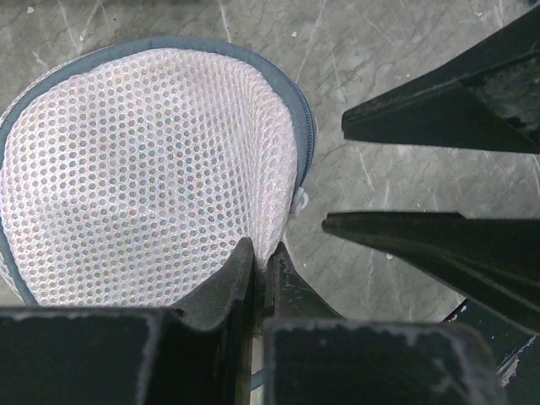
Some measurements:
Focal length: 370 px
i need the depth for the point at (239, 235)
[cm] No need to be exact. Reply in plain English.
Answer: The point at (239, 235) appears at a camera distance of 16 cm.
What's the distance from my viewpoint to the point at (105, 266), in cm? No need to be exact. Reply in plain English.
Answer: The point at (105, 266) appears at a camera distance of 17 cm.
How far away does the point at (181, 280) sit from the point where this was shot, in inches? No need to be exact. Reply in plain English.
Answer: In camera coordinates, the point at (181, 280) has a depth of 7 in.
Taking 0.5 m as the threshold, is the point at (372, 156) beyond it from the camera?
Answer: No.
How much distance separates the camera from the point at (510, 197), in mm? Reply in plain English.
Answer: The point at (510, 197) sits 299 mm from the camera.
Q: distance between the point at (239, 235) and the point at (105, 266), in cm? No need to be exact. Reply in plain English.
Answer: The point at (239, 235) and the point at (105, 266) are 6 cm apart.
